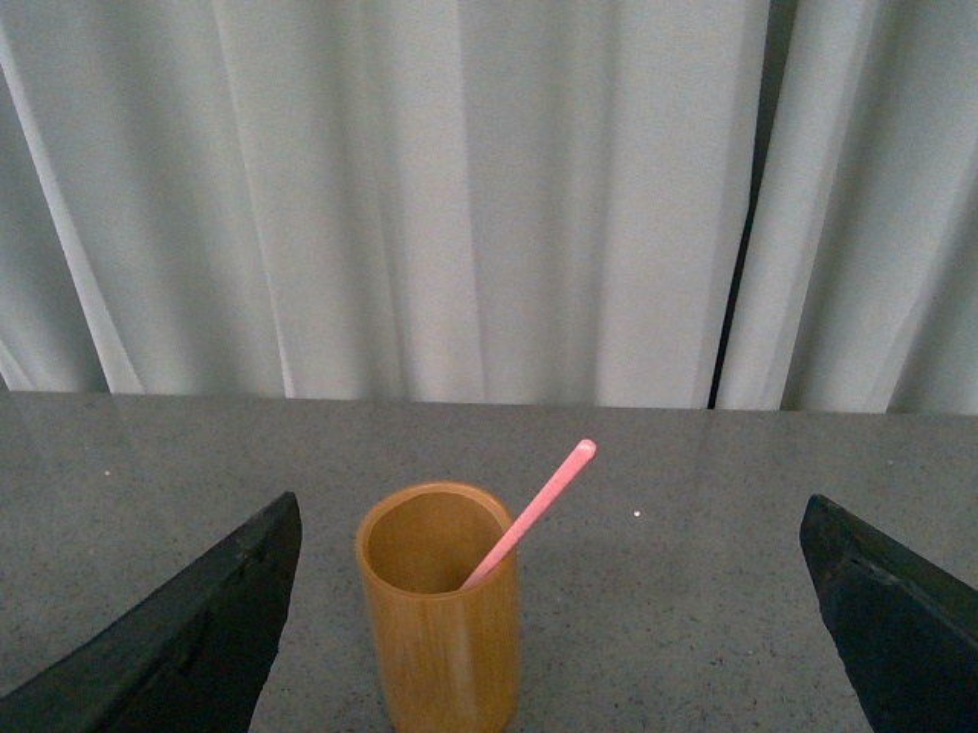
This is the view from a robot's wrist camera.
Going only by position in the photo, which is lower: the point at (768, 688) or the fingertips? the point at (768, 688)
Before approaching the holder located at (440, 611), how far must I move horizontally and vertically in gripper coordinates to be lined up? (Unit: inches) 1.2 inches left and 6.4 inches down
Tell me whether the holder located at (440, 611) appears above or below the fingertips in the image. below
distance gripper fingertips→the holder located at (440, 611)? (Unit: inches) 7.8 inches
